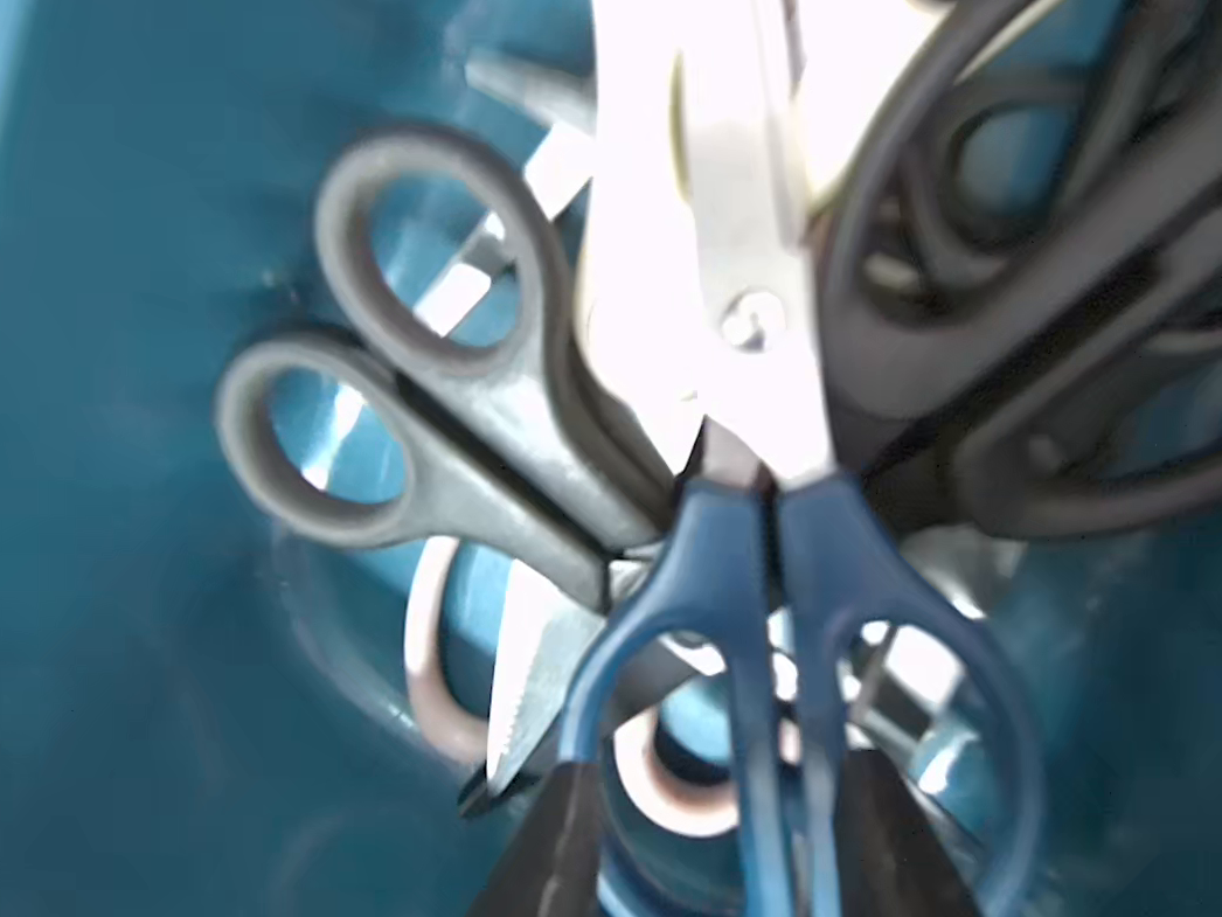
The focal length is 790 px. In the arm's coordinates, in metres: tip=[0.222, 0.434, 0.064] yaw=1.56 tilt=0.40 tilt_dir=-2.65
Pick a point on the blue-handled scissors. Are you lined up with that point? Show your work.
Blue-handled scissors: pixel (726, 553)
Spot straight below the gripper: (708, 801)
Error right in the picture ≈ 0.001 m
Error up in the picture ≈ 0.028 m
Picture right, in the arm's axes = (cos(yaw), sin(yaw)) = (cos(1.56), sin(1.56)) = (0.011, 1.000)
Picture up, in the arm's axes = (-sin(yaw), cos(yaw)) = (-1.000, 0.011)
Move = error right × picture right + error up × picture up = 0.001 × (0.011, 1.000) + 0.028 × (-1.000, 0.011) = (-0.028, 0.001) m
Goal = tip + move = (0.222, 0.434) + (-0.028, 0.001) = (0.194, 0.435) m
Distance to move = √((-0.028)² + 0.001²) = 0.028 m
Lined up (within 0.02 m)? 0.028 ≥ 0.02, so no
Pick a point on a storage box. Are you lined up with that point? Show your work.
Storage box: pixel (136, 144)
Spot straight below the gripper: (708, 801)
Error right in the picture ≈ -0.072 m
Error up in the picture ≈ 0.073 m
Picture right, in the arm's axes = (cos(yaw), sin(yaw)) = (cos(1.56), sin(1.56)) = (0.011, 1.000)
Picture up, in the arm's axes = (-sin(yaw), cos(yaw)) = (-1.000, 0.011)
Move = error right × picture right + error up × picture up = -0.072 × (0.011, 1.000) + 0.073 × (-1.000, 0.011) = (-0.074, -0.071) m
Goal = tip + move = (0.222, 0.434) + (-0.074, -0.071) = (0.148, 0.363) m
Distance to move = √((-0.074)² + (-0.071)²) = 0.103 m
Lined up (within 0.02 m)? 0.103 ≥ 0.02, so no
